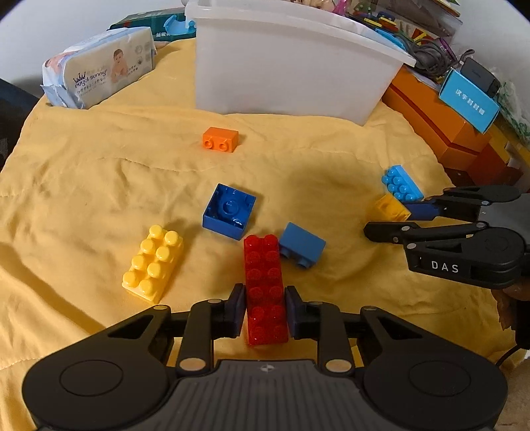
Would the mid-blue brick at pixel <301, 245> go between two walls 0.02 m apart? No
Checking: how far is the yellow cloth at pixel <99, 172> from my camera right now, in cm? 18.4 cm
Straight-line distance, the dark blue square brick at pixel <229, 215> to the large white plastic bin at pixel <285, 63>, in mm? 174 mm
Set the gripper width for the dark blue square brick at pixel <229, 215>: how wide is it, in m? 0.032 m
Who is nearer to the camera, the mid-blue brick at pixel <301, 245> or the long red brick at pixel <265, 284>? The long red brick
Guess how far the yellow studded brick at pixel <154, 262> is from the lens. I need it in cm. 14.3 cm
